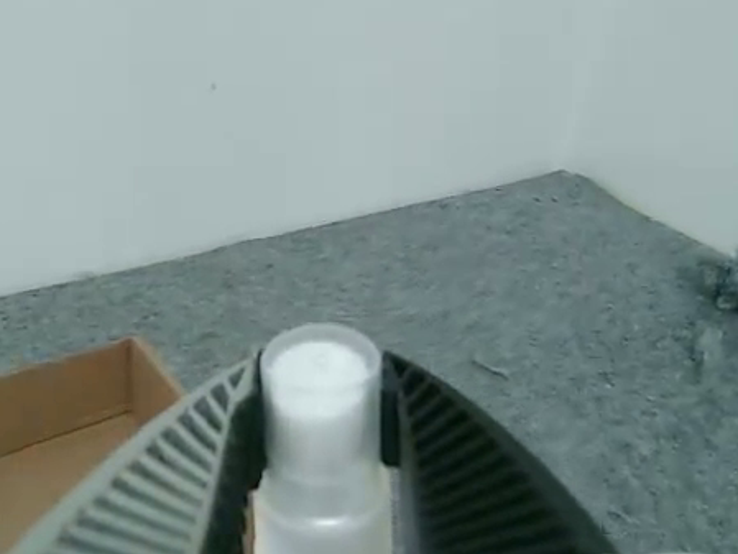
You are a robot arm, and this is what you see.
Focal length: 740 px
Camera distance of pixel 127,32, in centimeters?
46 cm

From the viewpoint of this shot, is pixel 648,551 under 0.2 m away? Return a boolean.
false

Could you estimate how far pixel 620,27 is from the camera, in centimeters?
72 cm

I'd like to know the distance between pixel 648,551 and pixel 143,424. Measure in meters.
0.27 m

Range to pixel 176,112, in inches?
20 in

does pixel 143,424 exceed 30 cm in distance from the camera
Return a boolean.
true

